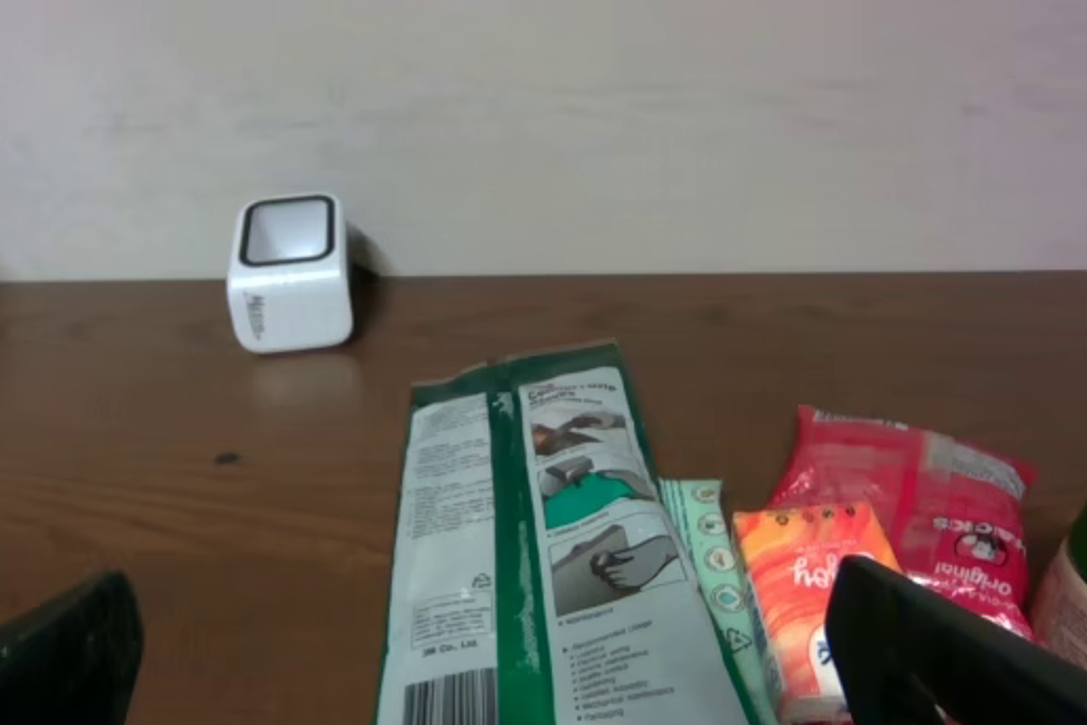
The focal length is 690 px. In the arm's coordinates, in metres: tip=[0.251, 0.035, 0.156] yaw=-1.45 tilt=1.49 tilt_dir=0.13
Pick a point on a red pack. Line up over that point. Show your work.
Red pack: pixel (944, 492)
Where the gripper would land: below the picture
Offset right in the picture ~ 0.192 m
Offset up in the picture ~ 0.166 m
Picture right, in the arm's axes = (cos(yaw), sin(yaw)) = (cos(-1.45), sin(-1.45)) = (0.121, -0.993)
Picture up, in the arm's axes = (-sin(yaw), cos(yaw)) = (0.993, 0.121)
Move = offset right * picture right + offset up * picture up = 0.192 * (0.121, -0.993) + 0.166 * (0.993, 0.121) = (0.188, -0.171) m
New position = tip + move = (0.251, 0.035) + (0.188, -0.171) = (0.439, -0.136) m
Length of the move = sqrt(0.188**2 + (-0.171)**2) = 0.254 m
Lined up to begin with (within 0.02 m)? 0.254 >= 0.02, so no
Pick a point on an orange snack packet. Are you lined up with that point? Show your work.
Orange snack packet: pixel (795, 540)
Where the gripper would land: below the picture
Offset right in the picture ~ 0.111 m
Offset up in the picture ~ 0.129 m
Picture right, in the arm's axes = (cos(yaw), sin(yaw)) = (cos(-1.45), sin(-1.45)) = (0.121, -0.993)
Picture up, in the arm's axes = (-sin(yaw), cos(yaw)) = (0.993, 0.121)
Move = offset right * picture right + offset up * picture up = 0.111 * (0.121, -0.993) + 0.129 * (0.993, 0.121) = (0.142, -0.095) m
New position = tip + move = (0.251, 0.035) + (0.142, -0.095) = (0.393, -0.060) m
Length of the move = sqrt(0.142**2 + (-0.095)**2) = 0.171 m
Lined up (within 0.02 m)? 0.171 >= 0.02, so no
